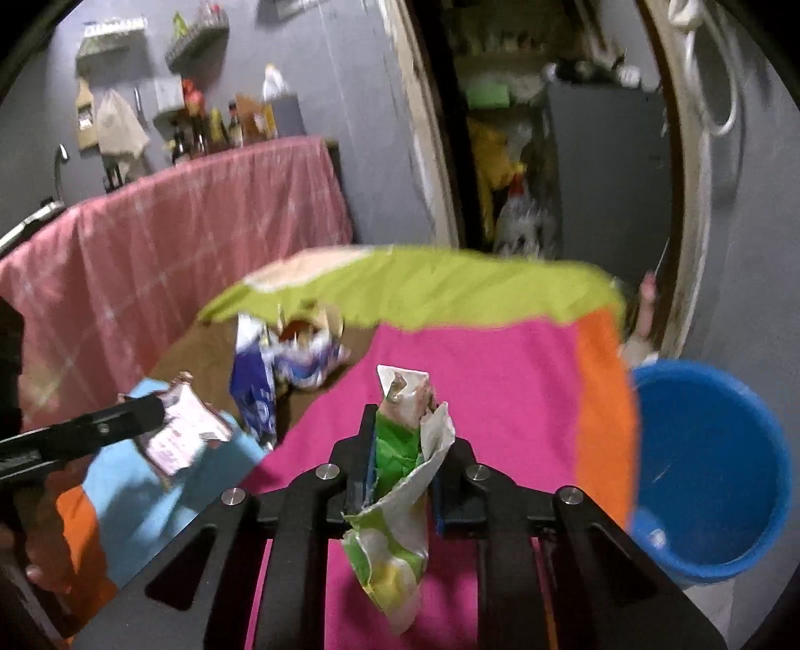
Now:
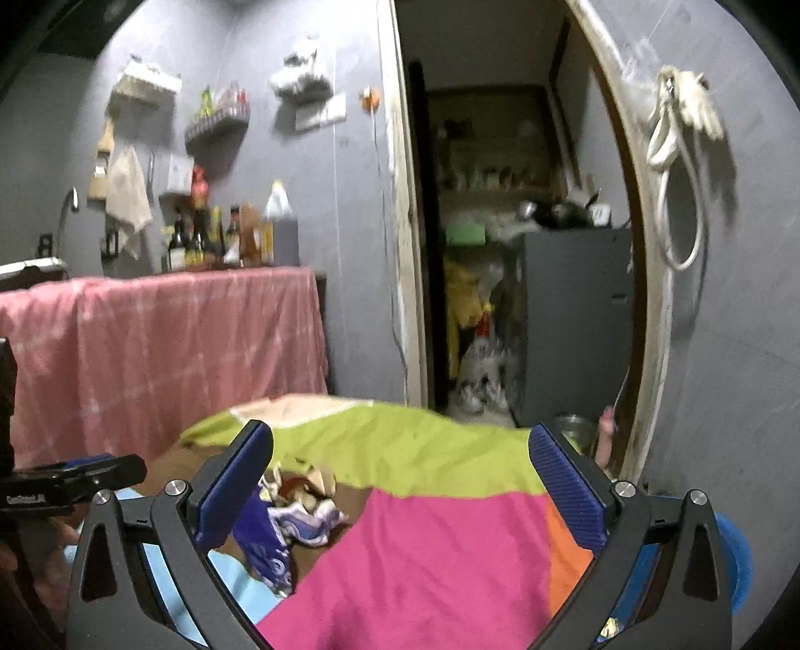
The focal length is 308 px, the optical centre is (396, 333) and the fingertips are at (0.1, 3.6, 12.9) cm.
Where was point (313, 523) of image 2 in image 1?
[305, 358]
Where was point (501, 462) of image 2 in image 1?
[525, 288]
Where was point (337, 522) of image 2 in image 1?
[336, 361]
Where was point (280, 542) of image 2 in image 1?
[268, 385]
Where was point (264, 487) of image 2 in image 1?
[265, 337]
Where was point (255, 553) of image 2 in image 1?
[245, 403]
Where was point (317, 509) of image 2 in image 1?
[312, 343]
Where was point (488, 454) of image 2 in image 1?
[512, 281]
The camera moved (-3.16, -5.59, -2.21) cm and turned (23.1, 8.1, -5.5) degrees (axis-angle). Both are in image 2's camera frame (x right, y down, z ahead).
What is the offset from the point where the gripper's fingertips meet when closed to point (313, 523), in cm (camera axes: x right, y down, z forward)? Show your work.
Same point in image 1: (305, 358)
Lens distortion: too large to triangulate
Depth by eye ≈ 19.3 cm
Right of the camera ≈ -6.2 cm
Down from the camera ≈ 14.2 cm
From the fingertips = (right, down, depth) - fingertips = (-6.2, 14.2, 19.3) - (0.1, 3.6, 12.9) = (-6.3, 10.6, 6.4) cm
Between the fingers? no
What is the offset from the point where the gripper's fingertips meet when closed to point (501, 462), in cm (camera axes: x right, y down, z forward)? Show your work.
Same point in image 1: (525, 288)
Lens distortion: too large to triangulate
Depth by eye ≈ 27.3 cm
Right of the camera ≈ 10.4 cm
Down from the camera ≈ 12.8 cm
From the fingertips = (right, down, depth) - fingertips = (10.4, 12.8, 27.3) - (0.1, 3.6, 12.9) = (10.3, 9.2, 14.4) cm
Between the fingers? no
